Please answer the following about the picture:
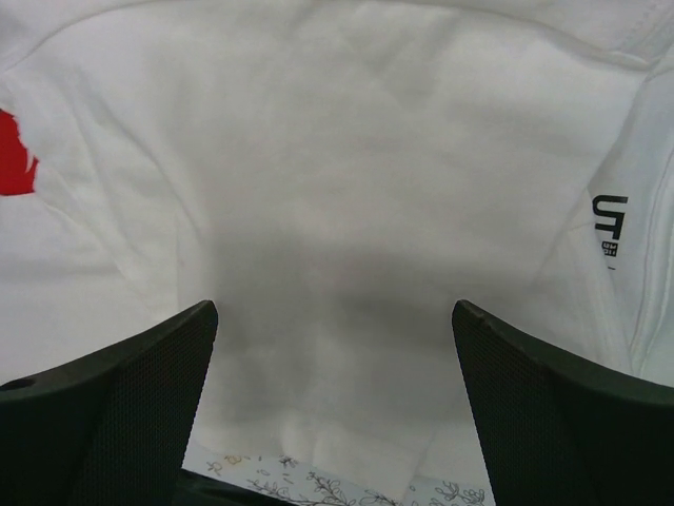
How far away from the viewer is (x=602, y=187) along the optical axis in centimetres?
14.2

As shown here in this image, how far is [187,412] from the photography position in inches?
4.75

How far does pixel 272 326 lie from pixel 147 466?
10.3 centimetres

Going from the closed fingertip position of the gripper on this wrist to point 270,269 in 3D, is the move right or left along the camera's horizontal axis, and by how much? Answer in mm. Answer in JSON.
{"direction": "left", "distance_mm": 29}

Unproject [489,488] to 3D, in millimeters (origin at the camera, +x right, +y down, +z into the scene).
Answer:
(72, 110, 195)

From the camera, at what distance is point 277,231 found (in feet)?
0.590

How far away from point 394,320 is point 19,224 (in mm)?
203

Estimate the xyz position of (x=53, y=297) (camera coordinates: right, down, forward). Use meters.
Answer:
(-0.159, 0.022, 0.229)

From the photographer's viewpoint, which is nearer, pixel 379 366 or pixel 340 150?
pixel 340 150

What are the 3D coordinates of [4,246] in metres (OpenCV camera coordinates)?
(-0.184, -0.006, 0.226)

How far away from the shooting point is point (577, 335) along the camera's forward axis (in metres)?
0.160

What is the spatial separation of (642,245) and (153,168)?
19.9cm

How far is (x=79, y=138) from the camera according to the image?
19.1cm

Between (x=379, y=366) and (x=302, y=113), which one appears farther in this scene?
(x=379, y=366)

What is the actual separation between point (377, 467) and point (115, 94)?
21.4cm

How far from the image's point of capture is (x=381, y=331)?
182 mm

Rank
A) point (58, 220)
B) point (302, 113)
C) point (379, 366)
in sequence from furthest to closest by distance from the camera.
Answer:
point (58, 220)
point (379, 366)
point (302, 113)

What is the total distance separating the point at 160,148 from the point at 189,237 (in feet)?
0.136

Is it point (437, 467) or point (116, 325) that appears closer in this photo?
point (437, 467)

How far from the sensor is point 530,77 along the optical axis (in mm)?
137

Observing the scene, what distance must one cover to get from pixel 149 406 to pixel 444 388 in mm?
128

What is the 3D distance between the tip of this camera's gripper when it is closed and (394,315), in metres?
0.039

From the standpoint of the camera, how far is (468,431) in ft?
0.614

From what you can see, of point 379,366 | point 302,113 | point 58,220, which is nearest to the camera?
point 302,113

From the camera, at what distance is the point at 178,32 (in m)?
0.163

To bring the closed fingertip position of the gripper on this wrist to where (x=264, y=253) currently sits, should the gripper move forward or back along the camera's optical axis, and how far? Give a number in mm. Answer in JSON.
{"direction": "forward", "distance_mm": 36}

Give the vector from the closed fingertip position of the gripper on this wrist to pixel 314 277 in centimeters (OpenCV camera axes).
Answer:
(-0.9, -1.0, 3.3)
